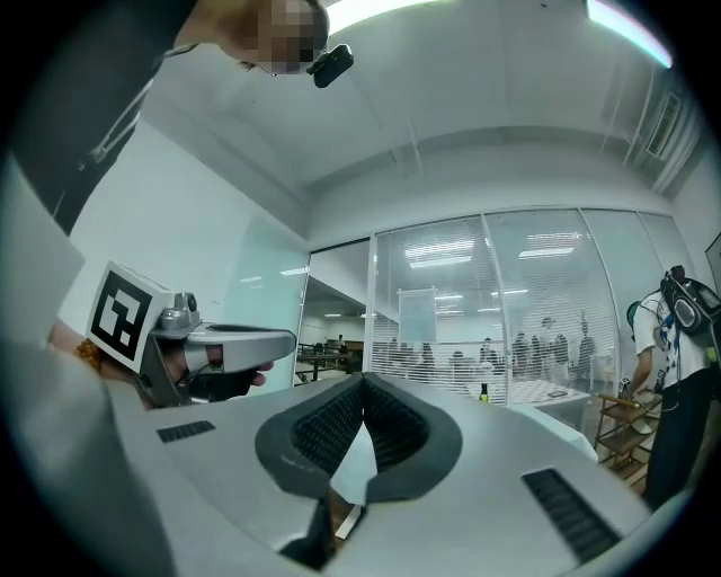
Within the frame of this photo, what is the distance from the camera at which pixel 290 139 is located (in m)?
1.631

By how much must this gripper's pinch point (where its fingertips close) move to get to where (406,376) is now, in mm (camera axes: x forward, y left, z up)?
(1119, -354, -639)

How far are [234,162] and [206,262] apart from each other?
1.245 m

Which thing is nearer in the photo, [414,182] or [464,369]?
[464,369]

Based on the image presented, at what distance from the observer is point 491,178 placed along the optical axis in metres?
1.329

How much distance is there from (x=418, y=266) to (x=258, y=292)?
4.974 feet

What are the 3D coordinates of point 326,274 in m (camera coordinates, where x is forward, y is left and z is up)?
(2.426, 0.516, 0.207)

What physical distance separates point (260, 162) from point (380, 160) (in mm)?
1566

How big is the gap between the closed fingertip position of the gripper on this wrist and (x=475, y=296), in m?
1.363

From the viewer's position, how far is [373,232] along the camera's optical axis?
1.765m

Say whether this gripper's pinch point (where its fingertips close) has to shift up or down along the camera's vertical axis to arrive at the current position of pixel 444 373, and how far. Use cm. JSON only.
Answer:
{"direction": "down", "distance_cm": 57.0}

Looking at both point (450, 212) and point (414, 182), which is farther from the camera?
point (414, 182)

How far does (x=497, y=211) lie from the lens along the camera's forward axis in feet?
3.998

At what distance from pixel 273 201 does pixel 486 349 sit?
265.7cm

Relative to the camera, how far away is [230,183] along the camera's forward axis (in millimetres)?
1241

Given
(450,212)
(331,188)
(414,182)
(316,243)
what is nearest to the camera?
(450,212)

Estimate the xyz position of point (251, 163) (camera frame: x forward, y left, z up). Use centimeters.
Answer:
(156.4, 132.2, 150.2)

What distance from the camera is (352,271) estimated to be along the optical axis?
7.740 ft

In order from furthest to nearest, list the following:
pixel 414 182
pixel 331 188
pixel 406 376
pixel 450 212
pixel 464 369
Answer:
pixel 331 188
pixel 414 182
pixel 450 212
pixel 406 376
pixel 464 369

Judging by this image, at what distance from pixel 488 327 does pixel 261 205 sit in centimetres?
246.5

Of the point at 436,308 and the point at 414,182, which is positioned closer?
the point at 436,308

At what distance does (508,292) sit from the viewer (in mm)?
1027

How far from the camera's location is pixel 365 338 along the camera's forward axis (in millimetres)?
1443

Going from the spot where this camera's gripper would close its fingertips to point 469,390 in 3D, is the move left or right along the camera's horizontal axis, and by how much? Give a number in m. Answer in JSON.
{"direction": "right", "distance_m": 0.760}

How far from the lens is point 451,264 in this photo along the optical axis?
4.334 feet

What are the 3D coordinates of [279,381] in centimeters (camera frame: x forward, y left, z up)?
(158.0, 87.0, -98.7)

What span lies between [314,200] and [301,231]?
0.698m
